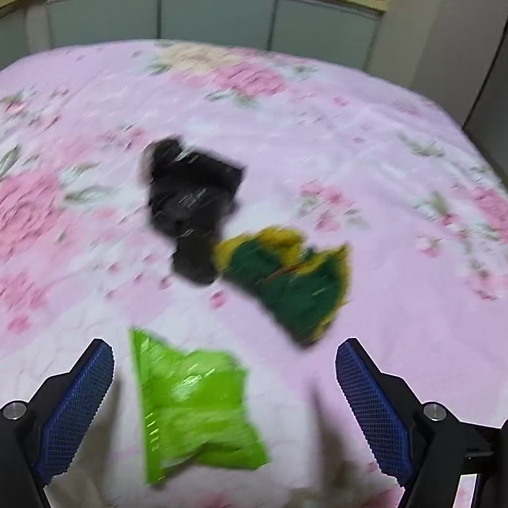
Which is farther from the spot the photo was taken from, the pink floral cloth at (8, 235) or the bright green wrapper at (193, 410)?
pink floral cloth
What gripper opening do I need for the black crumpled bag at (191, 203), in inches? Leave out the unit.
1.7
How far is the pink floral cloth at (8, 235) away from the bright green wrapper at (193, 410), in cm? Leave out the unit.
15.5
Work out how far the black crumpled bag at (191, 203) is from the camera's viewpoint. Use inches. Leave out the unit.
6.4
